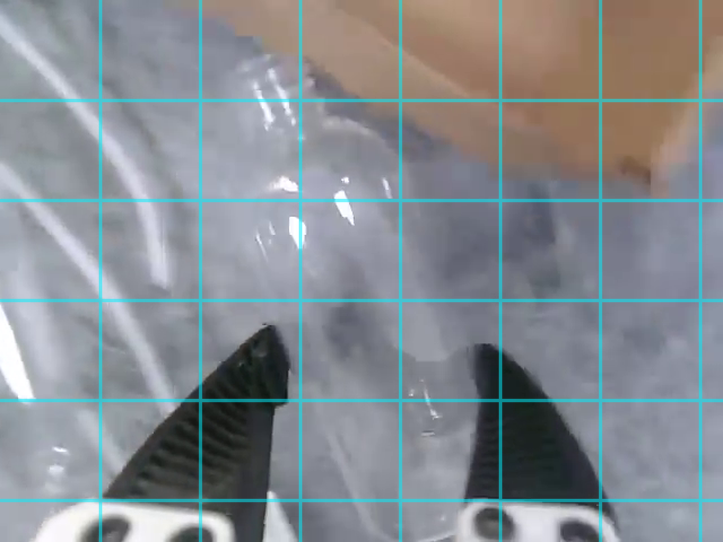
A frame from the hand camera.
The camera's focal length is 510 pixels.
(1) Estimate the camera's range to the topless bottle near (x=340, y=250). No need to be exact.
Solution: The camera is 14 centimeters from the topless bottle near (x=340, y=250).
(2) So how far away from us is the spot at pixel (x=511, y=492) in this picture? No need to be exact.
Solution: Estimated at 8 centimeters.
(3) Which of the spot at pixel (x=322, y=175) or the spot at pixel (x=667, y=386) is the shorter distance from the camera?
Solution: The spot at pixel (x=322, y=175) is in front.
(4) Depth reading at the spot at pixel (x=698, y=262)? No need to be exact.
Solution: Somewhere near 15 centimeters.
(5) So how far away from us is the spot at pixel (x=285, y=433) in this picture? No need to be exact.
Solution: Depth: 15 centimeters.
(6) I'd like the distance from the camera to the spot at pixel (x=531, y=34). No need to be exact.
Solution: 13 centimeters from the camera.
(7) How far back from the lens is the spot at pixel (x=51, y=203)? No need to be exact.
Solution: Looks like 13 centimeters.
